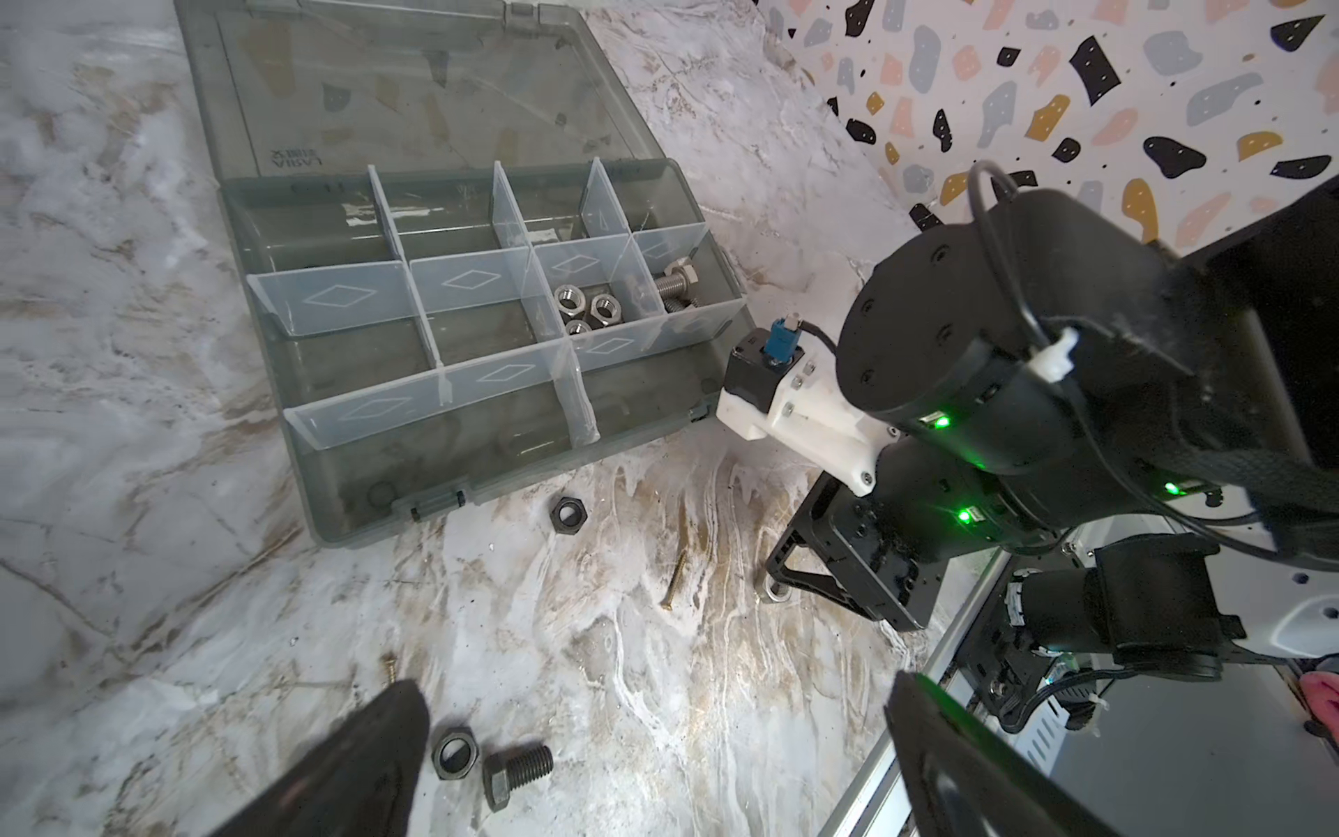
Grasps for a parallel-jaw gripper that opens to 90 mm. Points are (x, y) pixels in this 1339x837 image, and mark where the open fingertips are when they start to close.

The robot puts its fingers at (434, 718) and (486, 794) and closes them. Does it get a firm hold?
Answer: No

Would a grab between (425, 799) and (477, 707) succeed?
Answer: Yes

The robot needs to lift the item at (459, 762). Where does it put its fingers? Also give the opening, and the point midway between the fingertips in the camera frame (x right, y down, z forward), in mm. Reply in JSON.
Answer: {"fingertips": [[433, 808], [485, 707]], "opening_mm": 46, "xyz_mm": [-107, 156, 251]}

